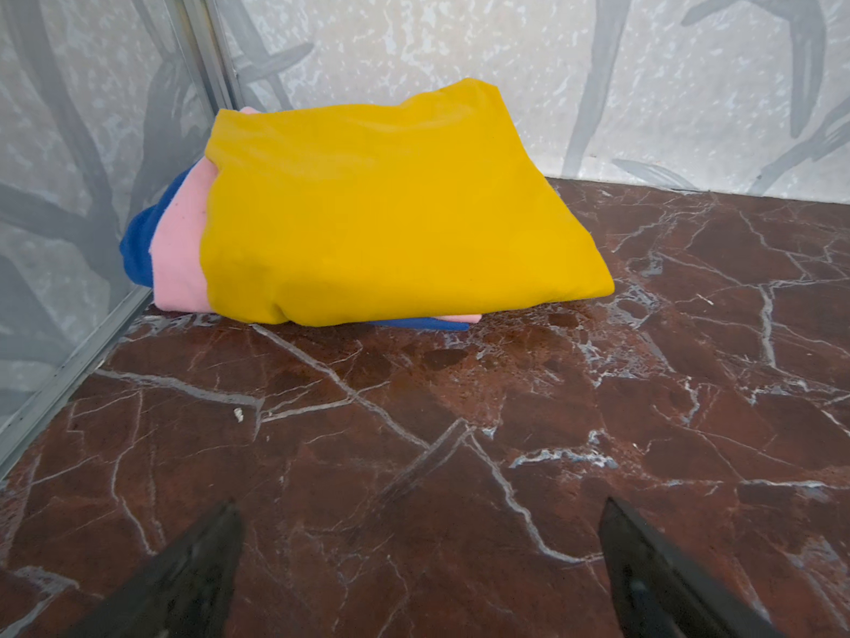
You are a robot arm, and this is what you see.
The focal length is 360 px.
the yellow cloth at x=380, y=212 distance from viewpoint (millimetres) = 210
width of the yellow cloth at x=380, y=212 (millimetres) = 231
